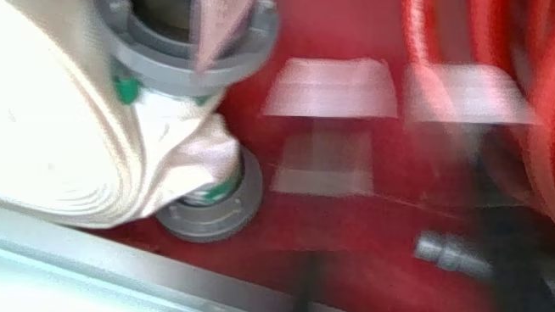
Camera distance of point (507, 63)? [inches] 11.1 in
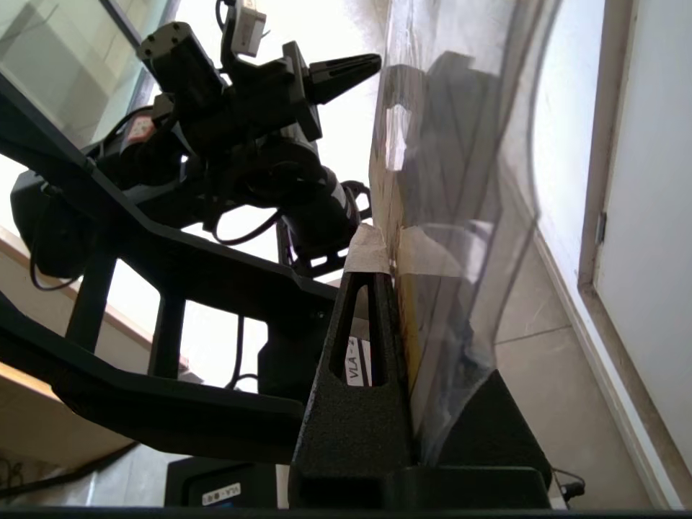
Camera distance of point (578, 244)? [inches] 42.5 in
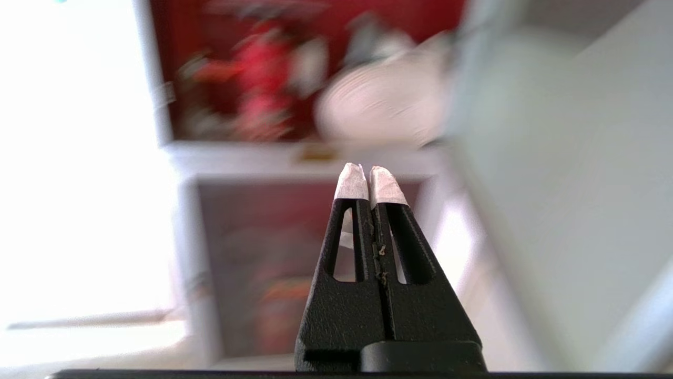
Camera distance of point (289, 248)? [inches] 34.1 in
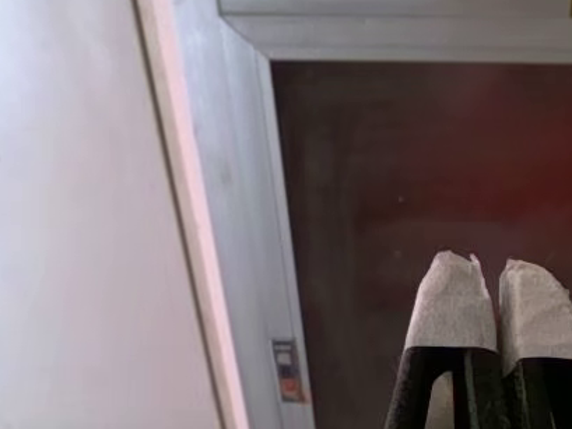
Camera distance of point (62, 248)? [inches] 46.2 in
